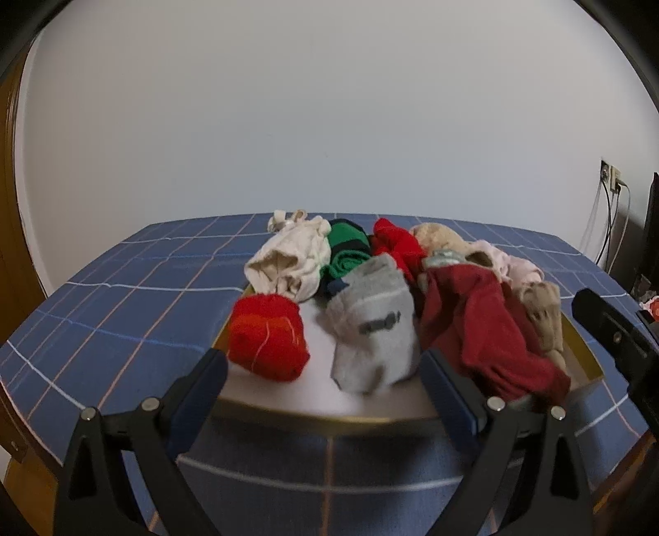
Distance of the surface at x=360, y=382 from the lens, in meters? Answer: 0.134
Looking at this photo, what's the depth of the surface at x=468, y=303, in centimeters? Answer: 11.5
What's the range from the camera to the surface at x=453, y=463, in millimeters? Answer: 92
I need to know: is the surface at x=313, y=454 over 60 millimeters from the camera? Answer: yes
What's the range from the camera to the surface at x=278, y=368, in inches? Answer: 5.2
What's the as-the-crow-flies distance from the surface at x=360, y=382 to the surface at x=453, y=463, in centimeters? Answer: 7.3
